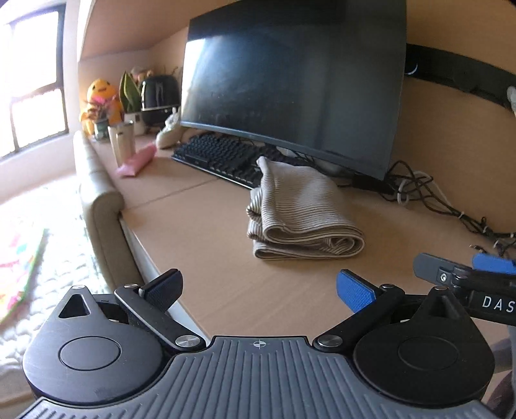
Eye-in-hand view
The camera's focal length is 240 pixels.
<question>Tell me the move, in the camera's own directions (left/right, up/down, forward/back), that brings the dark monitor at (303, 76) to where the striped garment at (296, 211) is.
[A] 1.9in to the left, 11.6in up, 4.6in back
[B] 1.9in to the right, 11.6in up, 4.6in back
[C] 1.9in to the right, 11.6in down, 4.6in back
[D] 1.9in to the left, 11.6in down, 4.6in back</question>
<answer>D</answer>
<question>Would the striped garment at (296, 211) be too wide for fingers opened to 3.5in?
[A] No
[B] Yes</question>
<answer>B</answer>
